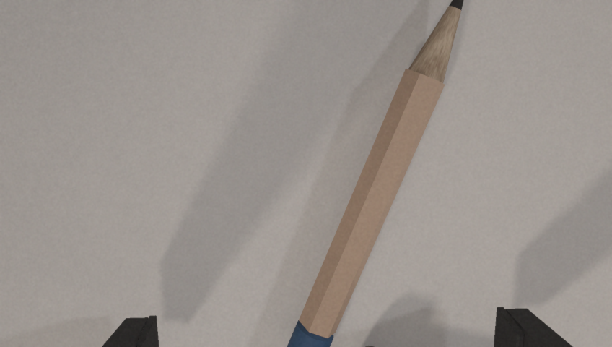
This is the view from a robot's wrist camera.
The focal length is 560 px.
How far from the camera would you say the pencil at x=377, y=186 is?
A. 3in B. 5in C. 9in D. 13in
B
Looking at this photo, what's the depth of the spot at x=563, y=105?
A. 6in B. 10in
A
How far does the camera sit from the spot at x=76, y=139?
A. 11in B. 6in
B
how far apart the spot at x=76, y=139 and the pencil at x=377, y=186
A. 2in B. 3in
B
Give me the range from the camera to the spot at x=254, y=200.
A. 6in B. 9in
A
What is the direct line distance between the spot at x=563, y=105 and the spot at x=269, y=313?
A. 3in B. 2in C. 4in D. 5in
C
